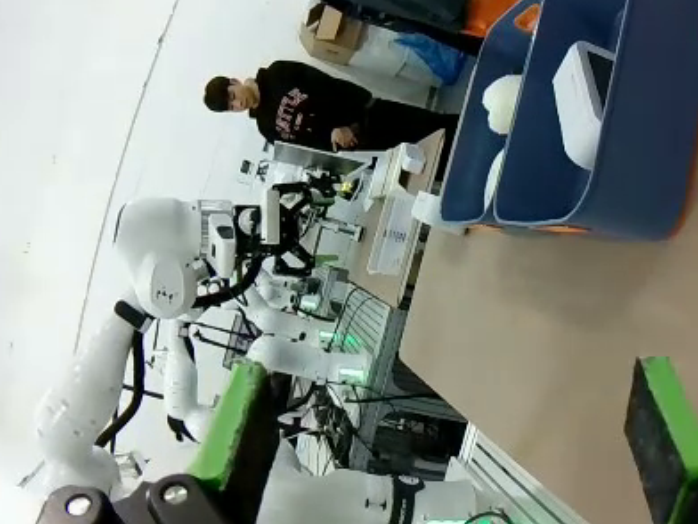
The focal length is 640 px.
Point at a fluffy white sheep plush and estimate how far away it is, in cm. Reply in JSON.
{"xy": [503, 95], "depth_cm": 71.8}
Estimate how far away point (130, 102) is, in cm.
384.6
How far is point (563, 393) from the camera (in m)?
0.593
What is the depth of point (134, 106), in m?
3.850
